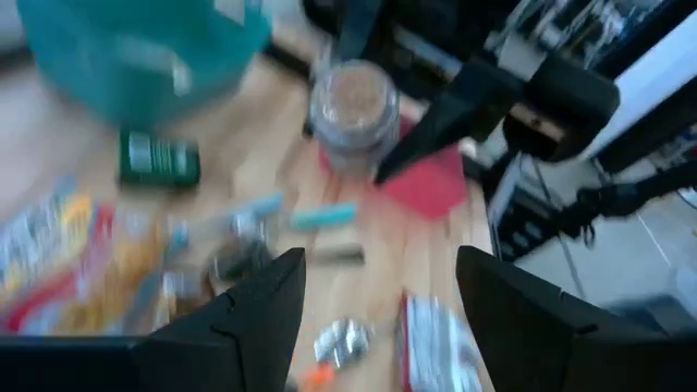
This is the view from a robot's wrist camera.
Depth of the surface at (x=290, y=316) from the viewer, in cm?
Roughly 9 cm.
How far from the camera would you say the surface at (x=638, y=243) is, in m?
3.54 m.
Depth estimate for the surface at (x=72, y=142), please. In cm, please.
The depth is 38 cm.
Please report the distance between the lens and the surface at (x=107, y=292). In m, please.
Its depth is about 0.28 m.
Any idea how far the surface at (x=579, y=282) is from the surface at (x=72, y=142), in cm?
Approximately 295 cm.
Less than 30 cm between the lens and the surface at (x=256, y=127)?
no
